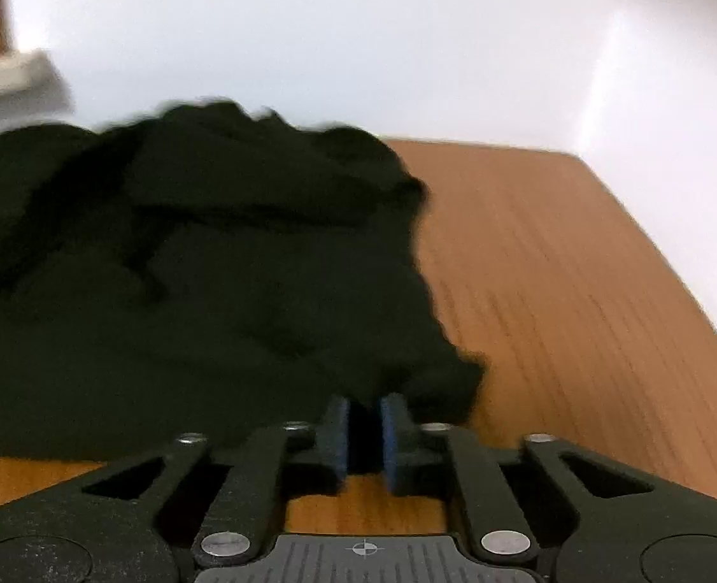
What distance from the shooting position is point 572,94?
0.44 metres

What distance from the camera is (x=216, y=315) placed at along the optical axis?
0.26 metres

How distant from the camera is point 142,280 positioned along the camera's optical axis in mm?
268

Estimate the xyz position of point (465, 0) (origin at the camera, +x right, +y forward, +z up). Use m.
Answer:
(0.096, 0.371, 0.266)

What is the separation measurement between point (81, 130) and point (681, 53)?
0.55 metres

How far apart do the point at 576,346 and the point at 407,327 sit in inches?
4.20

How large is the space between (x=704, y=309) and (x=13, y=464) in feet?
1.66

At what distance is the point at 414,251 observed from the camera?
0.32 m

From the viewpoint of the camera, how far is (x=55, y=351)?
8.82 inches

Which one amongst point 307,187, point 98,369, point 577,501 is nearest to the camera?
point 577,501

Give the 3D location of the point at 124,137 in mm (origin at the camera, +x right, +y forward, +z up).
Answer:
(-166, 298, 109)

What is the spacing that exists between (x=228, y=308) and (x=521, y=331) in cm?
17.3

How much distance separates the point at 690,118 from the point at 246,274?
394 millimetres

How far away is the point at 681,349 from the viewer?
273 millimetres

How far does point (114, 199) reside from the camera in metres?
0.32

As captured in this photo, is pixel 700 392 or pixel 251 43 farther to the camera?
pixel 251 43

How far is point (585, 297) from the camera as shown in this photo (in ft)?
1.00

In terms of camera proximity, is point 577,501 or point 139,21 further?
point 139,21

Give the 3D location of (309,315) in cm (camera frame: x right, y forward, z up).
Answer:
(-2.7, 26.4, -1.3)

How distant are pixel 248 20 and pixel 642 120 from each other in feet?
1.24

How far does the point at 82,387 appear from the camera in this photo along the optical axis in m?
0.21

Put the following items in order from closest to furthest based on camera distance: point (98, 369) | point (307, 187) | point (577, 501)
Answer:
point (577, 501) < point (98, 369) < point (307, 187)
